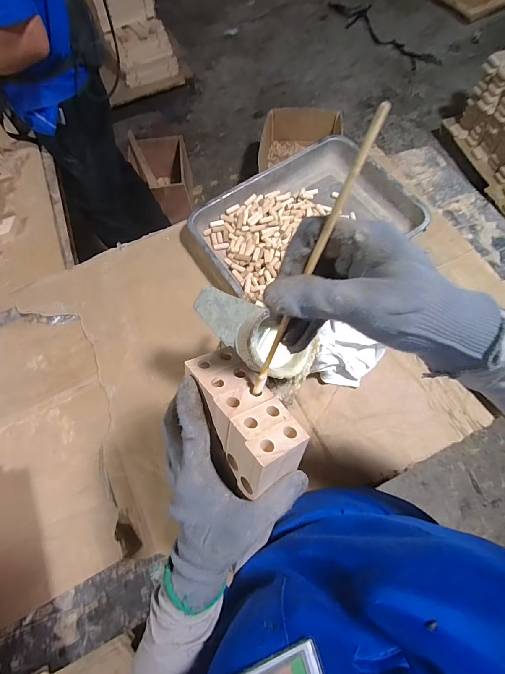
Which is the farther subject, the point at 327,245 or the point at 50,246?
the point at 50,246

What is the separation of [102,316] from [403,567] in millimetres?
579

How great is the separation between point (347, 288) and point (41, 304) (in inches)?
24.95

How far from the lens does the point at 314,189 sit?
26.82 inches

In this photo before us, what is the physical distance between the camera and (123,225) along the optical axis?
1.11 metres

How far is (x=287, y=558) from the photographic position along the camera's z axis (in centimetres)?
31.5

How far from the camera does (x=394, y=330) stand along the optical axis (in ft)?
0.58

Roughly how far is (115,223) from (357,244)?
1.07 meters

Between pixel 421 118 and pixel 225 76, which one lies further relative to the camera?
pixel 225 76

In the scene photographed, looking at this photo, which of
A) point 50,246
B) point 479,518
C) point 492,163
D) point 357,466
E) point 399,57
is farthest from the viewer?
point 399,57

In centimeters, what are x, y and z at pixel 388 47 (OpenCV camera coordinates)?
(82.6, -176.3, 199.2)

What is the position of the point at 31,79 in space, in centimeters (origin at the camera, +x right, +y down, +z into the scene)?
(-49.9, -58.3, 74.0)

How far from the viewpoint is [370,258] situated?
17.6cm

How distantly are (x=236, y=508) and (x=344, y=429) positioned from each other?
0.34 m

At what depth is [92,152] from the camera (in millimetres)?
893

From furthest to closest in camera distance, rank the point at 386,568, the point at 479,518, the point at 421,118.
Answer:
1. the point at 421,118
2. the point at 479,518
3. the point at 386,568

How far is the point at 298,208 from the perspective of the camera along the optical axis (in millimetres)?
660

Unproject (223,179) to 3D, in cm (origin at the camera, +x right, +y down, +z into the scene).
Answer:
(-15.1, -82.6, 171.6)

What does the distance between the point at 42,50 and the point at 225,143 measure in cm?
129.6

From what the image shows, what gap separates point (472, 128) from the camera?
154.7 cm

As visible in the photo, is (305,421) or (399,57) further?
(399,57)

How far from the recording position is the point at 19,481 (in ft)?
1.72

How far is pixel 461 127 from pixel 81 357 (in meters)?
1.98
